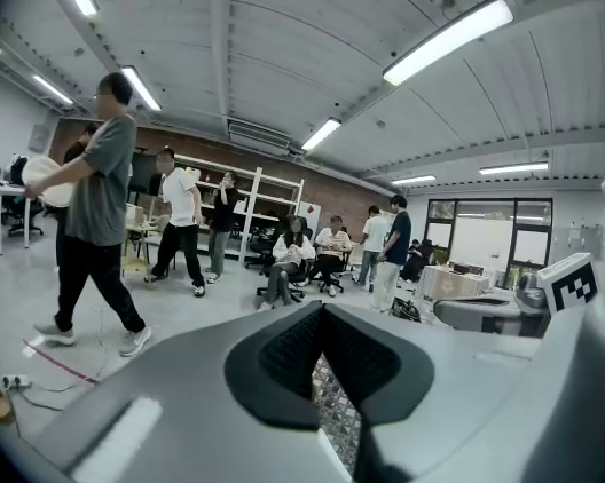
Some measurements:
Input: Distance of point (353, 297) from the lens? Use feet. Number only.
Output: 9.1
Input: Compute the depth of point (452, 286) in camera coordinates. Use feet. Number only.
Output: 5.7
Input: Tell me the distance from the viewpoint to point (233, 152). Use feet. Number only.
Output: 12.1
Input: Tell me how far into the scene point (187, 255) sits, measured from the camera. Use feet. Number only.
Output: 6.0
